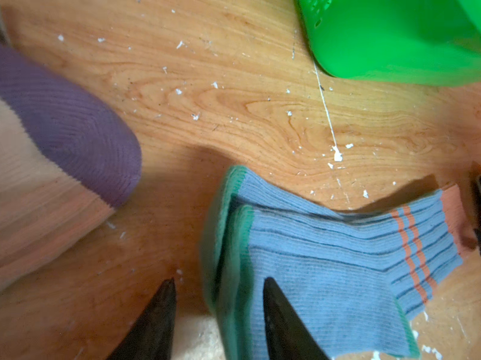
(1) In the left-right direction, how far is the green basket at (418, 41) from the fingers (m)?
Solution: 0.129 to the right
(2) In the robot's wrist image, does the tool tip move up or down to aim at the green basket?
Solution: up
(3) Tell me whether the jaws would still fall short of the green basket once pushed 0.07 meters along their axis. (Y/N)
Solution: Y.
